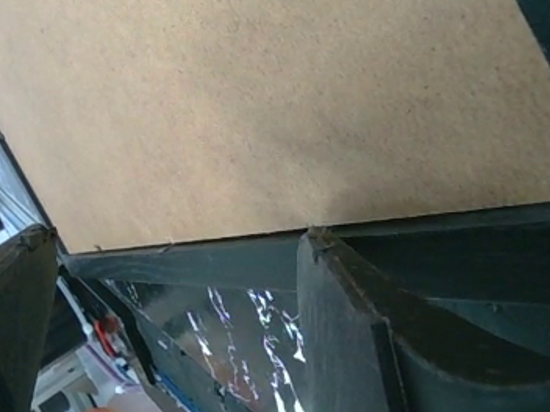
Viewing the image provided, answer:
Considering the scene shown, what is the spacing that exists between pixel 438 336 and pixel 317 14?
0.212 ft

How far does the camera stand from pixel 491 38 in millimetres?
97

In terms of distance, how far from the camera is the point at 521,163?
0.106 meters

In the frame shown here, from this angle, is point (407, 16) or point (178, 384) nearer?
point (407, 16)

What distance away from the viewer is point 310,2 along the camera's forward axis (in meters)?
0.124

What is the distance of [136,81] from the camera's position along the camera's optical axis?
0.213 m

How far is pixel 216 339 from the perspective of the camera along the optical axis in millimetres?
314

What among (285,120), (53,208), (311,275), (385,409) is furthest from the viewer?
(53,208)

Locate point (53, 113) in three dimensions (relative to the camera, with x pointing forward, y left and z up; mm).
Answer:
(319, 108, 45)

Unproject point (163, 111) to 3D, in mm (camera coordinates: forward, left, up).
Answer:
(207, 35, 29)

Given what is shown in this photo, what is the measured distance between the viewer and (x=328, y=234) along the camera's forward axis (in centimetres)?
13.9

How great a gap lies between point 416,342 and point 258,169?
9.8 cm

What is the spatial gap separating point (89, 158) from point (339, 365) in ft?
0.750

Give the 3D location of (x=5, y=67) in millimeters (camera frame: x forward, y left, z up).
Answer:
(357, 149, 76)

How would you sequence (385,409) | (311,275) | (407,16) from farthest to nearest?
1. (311,275)
2. (407,16)
3. (385,409)

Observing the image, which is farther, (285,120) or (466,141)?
(285,120)

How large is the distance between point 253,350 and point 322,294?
0.167 m

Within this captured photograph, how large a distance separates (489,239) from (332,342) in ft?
0.104

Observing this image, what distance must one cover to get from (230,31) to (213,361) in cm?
21.9

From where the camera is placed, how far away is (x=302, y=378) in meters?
0.250

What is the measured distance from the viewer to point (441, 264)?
0.431 feet

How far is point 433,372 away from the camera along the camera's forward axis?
69mm

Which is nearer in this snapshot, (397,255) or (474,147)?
(474,147)
